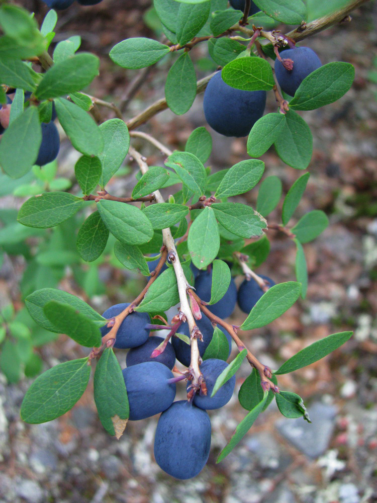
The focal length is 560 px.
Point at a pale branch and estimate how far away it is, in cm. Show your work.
Position in the image: (180, 281)
Edges: (130, 146), (198, 388)
Size in the image = sqrt((198 - 130)^2 + (388 - 146)^2) = 251 px
True size: about 5.6 cm
Depth = focal length * true size / size in the image = 560 * 5.6 / 251 = 12.5 cm
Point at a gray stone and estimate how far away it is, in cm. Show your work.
Position in the image: (311, 431)
Edges: (289, 441), (336, 414)
Size in the image = sqrt((336 - 289)^2 + (441 - 414)^2) = 54 px
True size: about 3.1 cm
Depth = focal length * true size / size in the image = 560 * 3.1 / 54 = 32.1 cm
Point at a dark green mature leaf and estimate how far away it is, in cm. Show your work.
Position in the image: (113, 399)
Edges: (106, 347), (117, 437)
Size in the image = sqrt((117 - 106)^2 + (437 - 347)^2) = 91 px
True size: about 1.9 cm
Depth = focal length * true size / size in the image = 560 * 1.9 / 91 = 11.7 cm
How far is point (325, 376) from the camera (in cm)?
34.7
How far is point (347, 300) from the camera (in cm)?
37.8
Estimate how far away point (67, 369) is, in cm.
11.9
